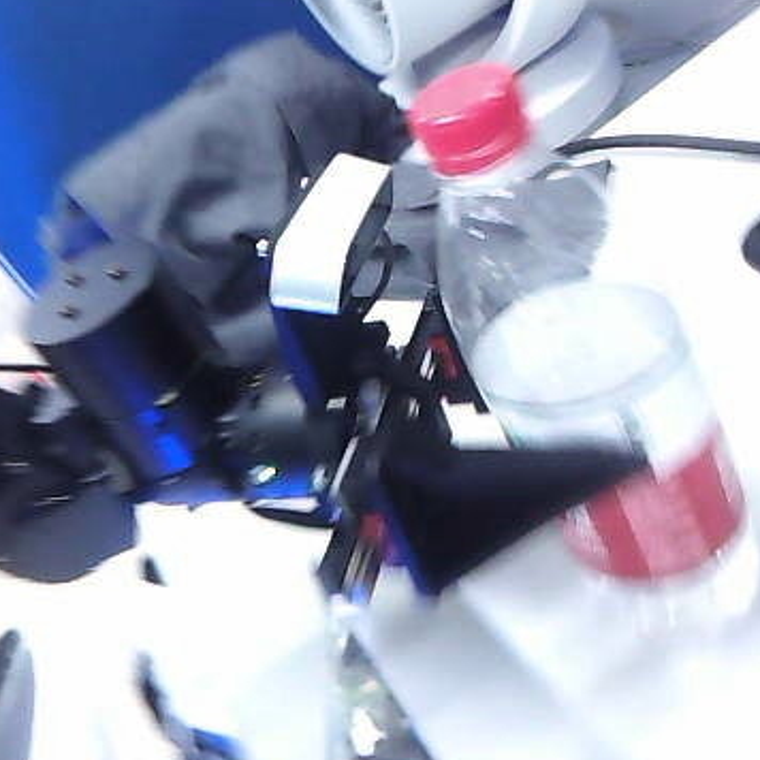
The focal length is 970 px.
Compute the lateral displacement of the bottle at (x=598, y=434) from the center of the fingertips. I need it in inches. Answer in JSON. Use signs: + is right.
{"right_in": 3.8}
how far do the fingers have to go forward to get to the bottle at (x=598, y=434)
I need it in inches. Answer in JSON.
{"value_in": 5.5}
